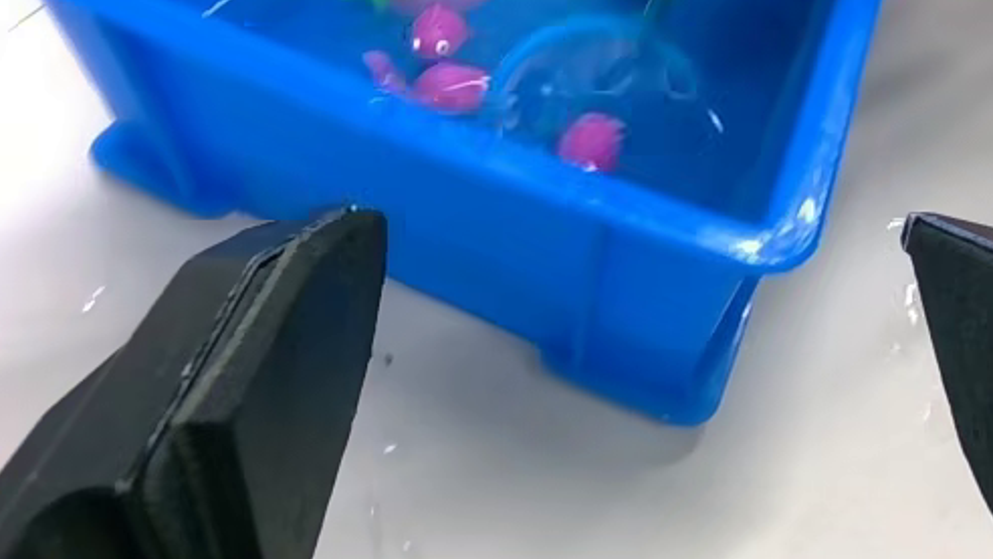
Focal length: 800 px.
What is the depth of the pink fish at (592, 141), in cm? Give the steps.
Real size ≈ 1.6 cm
Opposite edges: (566, 133), (620, 150)
Apparent size = sqrt((620 - 566)^2 + (150 - 133)^2) = 57 px
Distance from the camera = focal length * real size / apparent size = 800 * 1.6 / 57 = 22.5 cm
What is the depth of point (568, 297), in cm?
18.0
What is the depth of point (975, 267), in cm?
8.5
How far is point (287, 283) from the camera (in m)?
0.071
